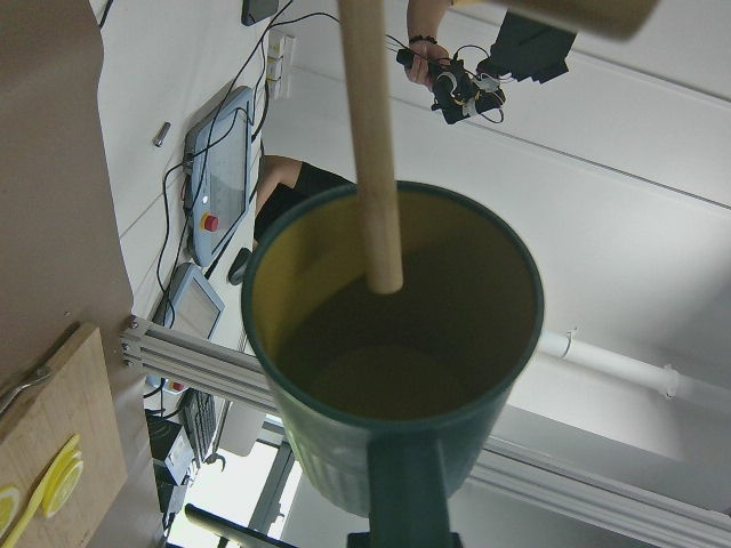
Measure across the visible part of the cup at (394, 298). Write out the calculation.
Real size: about 9.2 cm
Edges: (318, 490), (438, 187)
Size in the image = sqrt((438 - 318)^2 + (490 - 187)^2) = 326 px
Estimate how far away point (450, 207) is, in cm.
15.1
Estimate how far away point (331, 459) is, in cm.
12.6
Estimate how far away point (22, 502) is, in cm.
47.2
